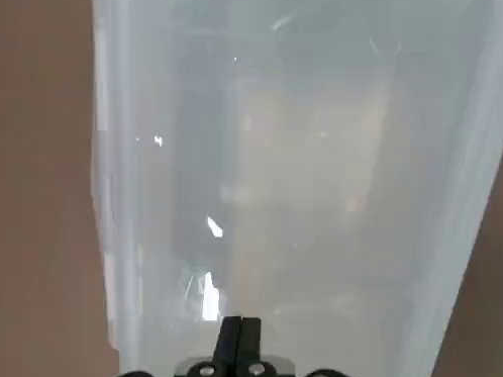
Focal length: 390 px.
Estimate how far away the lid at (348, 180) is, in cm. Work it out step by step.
Physical size ~ 28.7 cm
Edge pixels: (93, 177), (492, 182)
Apparent size = sqrt((492 - 93)**2 + (182 - 177)**2) = 399 px
Depth = focal length * physical size / apparent size = 390 * 28.7 / 399 = 28.1 cm
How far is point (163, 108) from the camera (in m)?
0.244
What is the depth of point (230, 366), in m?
0.117
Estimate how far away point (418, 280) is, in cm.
30.0
